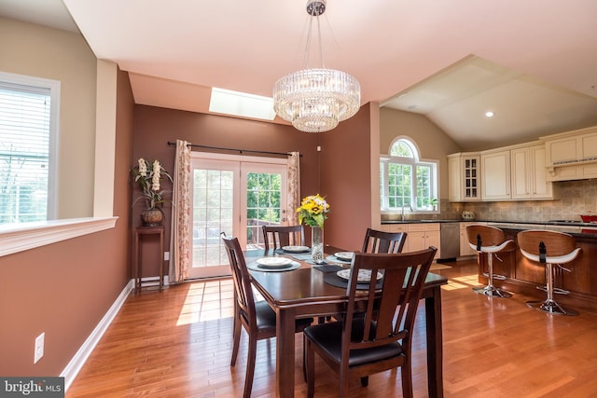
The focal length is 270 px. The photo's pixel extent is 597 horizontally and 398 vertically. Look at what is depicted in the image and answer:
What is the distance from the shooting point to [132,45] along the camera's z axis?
2.39 metres

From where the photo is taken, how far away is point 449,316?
2.85 metres

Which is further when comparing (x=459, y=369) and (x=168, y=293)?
(x=168, y=293)

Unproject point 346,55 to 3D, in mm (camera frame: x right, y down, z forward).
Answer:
(459, -1373, 2535)

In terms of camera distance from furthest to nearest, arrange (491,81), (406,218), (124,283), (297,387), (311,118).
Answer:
(406,218) → (491,81) → (124,283) → (311,118) → (297,387)

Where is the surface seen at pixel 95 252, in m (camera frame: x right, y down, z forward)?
(-1.69, 0.44, 2.20)

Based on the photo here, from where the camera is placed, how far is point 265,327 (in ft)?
5.40

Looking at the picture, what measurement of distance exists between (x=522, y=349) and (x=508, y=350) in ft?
0.41

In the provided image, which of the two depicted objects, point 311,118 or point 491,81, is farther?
point 491,81

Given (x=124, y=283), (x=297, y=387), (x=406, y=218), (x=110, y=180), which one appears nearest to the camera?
(x=297, y=387)

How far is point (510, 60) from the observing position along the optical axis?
8.56 feet

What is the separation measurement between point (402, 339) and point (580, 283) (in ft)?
9.98

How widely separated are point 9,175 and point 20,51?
124cm

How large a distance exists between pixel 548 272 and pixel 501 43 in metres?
2.50

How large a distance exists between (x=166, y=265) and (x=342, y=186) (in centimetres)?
297

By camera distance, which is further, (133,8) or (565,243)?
(565,243)

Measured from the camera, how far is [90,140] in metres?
2.74

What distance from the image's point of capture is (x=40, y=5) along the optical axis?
243 cm

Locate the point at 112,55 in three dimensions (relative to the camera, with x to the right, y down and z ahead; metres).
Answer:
(-1.79, -1.38, 2.55)

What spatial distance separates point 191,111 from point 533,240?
15.9 ft

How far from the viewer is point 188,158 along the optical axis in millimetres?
4035

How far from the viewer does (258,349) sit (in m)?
2.22

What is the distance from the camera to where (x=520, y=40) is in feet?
7.47
